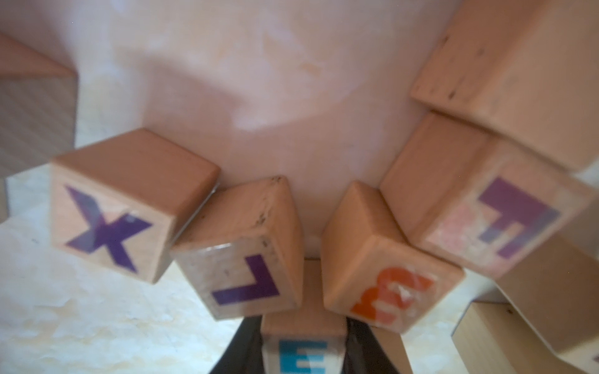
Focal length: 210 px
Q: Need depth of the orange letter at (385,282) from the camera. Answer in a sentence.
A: The camera's distance to the orange letter at (385,282) comes out to 58 mm.
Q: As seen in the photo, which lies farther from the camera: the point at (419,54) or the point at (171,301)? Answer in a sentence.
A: In terms of distance to the camera, between the point at (419,54) and the point at (171,301) the larger belongs to the point at (171,301).
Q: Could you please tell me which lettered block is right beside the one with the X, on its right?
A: The block with a purple L-shaped letter.
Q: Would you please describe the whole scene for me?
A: Several wooden blocks, some with colourful letters on their faces, are scattered on a pale, marbled surface. Dark gripper fingers at the bottom edge are around a block with a blue letter. The view is close up and a little blurry.
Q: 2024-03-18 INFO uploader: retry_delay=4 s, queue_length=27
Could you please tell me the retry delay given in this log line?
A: 4 s
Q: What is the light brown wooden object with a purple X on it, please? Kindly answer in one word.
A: Block
